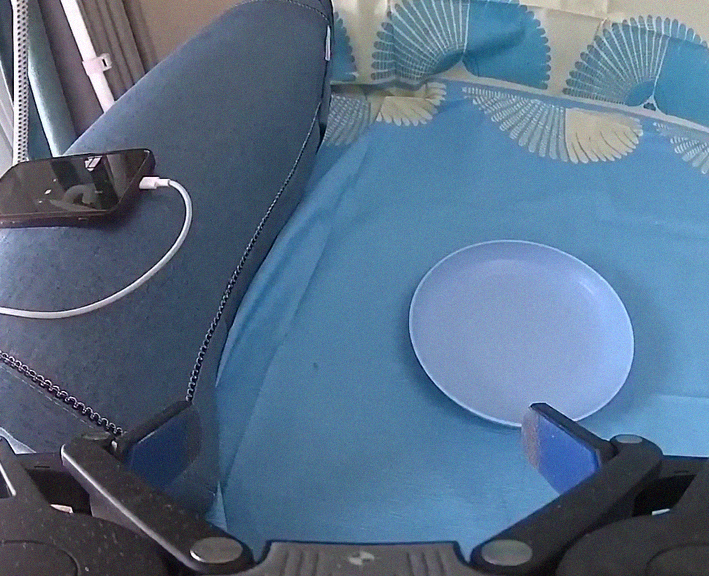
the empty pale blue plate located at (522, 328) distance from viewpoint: 41.9 cm.
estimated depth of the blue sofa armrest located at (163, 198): 34.2 cm.
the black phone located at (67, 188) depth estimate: 32.8 cm.
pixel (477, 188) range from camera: 54.8 cm.
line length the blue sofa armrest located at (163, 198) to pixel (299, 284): 17.0 cm.
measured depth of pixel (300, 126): 57.3 cm.
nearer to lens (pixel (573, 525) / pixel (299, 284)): Pixel (573, 525).
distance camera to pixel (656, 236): 48.0 cm.
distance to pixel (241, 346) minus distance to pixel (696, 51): -10.7 cm.
